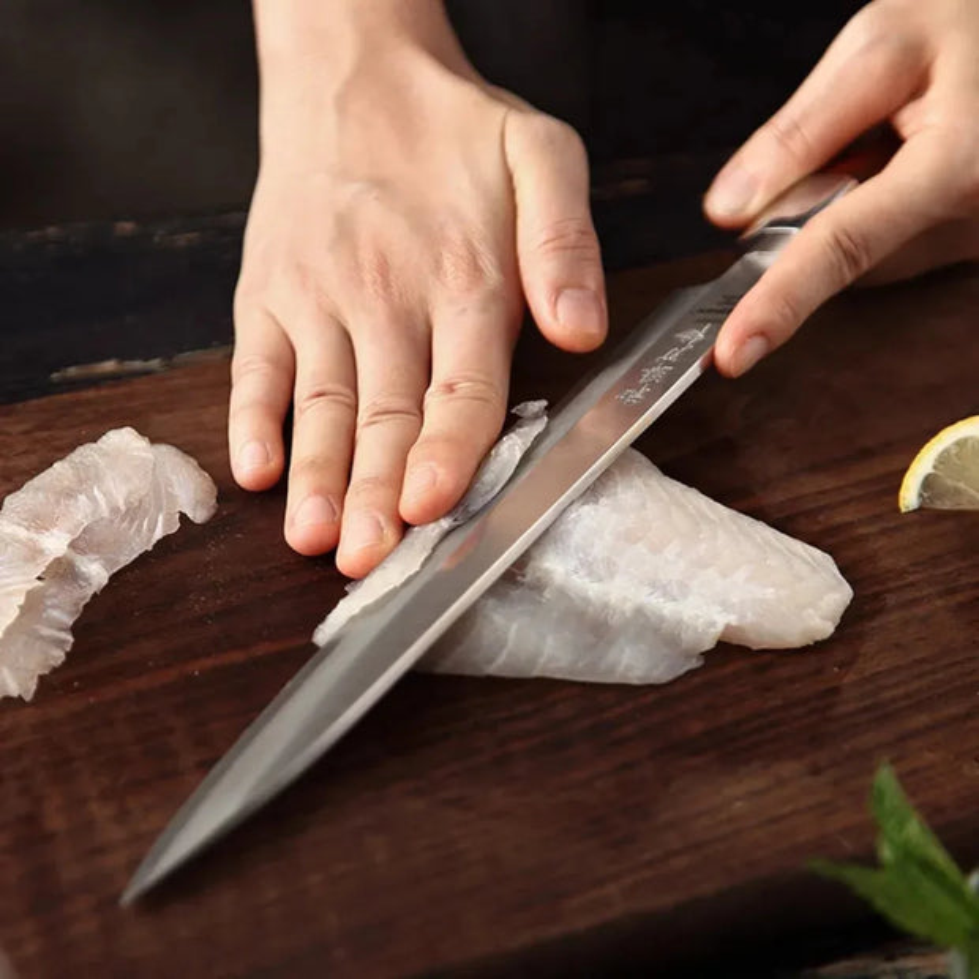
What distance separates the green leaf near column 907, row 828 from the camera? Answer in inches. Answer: Roughly 18.5 in from the viewpoint.
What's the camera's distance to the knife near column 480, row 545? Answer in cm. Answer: Roughly 59.3 cm.
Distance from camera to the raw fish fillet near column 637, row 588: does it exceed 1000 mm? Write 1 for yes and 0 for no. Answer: 0
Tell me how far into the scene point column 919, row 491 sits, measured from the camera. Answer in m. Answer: Roughly 0.627 m from the viewpoint.
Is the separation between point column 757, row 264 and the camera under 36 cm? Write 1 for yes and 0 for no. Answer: 0
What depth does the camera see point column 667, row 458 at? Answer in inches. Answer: It's about 25.9 in away.
